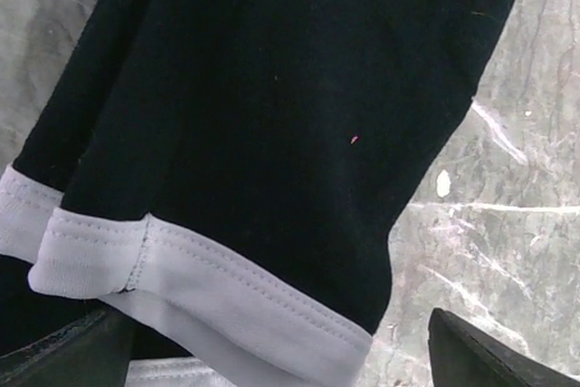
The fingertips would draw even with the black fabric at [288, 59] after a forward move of 1.5 inches.
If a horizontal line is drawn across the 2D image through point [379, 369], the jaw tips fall above it.
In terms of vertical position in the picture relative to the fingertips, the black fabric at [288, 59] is further up.
